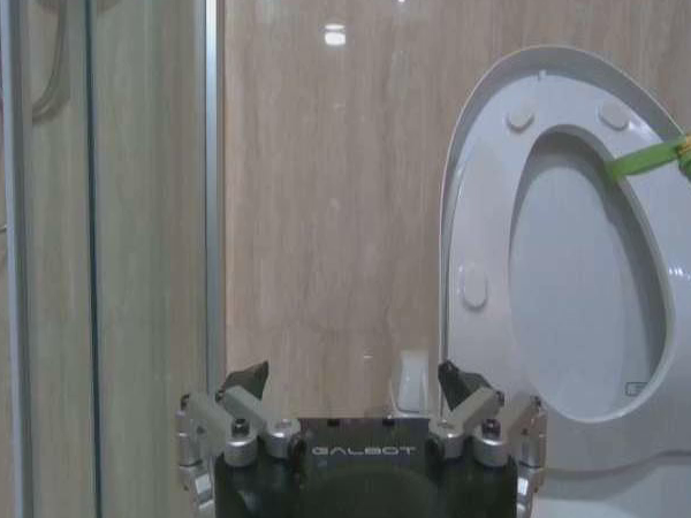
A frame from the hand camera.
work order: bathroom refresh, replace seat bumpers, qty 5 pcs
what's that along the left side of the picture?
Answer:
a glass panel with a metal frame
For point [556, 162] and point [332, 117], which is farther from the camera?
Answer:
point [332, 117]
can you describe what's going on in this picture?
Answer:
it's a bathroom with a white toilet whose seat is raised, in front of a beige, streaky wall. there's a glass panel with a metal frame on one side, and a robot gripper reaches in with its jaws open. a green strip pokes in near the toilet seat.
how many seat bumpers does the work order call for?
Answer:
5 pcs
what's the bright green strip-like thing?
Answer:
it looks like a green strap or band, with a bit of yellow-orange at one end.
